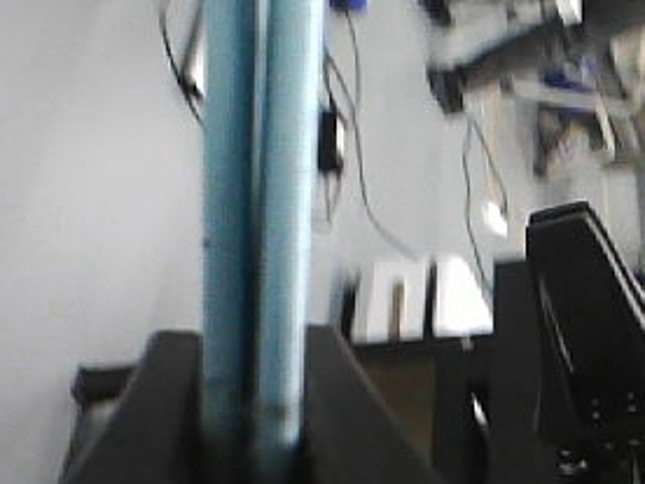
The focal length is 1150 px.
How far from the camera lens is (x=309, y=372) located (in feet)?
0.348

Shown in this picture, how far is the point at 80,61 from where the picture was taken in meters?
1.812

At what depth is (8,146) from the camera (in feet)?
5.277

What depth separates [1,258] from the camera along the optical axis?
156.3 cm

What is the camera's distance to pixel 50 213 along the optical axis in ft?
5.513

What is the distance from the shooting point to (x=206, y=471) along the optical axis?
0.096 metres

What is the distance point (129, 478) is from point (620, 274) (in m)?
0.306

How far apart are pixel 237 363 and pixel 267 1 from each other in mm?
32

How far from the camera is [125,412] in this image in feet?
0.318

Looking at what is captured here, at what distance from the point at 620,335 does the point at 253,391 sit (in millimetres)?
283

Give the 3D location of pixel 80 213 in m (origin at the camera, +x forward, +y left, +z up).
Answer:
(1.750, 0.370, 0.042)

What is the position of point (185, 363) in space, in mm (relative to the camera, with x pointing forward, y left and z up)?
(107, 13, -11)

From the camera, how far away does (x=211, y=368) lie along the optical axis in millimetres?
105

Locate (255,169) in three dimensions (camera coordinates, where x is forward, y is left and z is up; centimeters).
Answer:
(9.8, 0.6, 0.6)

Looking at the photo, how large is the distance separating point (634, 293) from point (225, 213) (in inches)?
11.47

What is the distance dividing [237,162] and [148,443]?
0.95 inches

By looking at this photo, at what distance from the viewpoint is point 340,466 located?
0.297ft
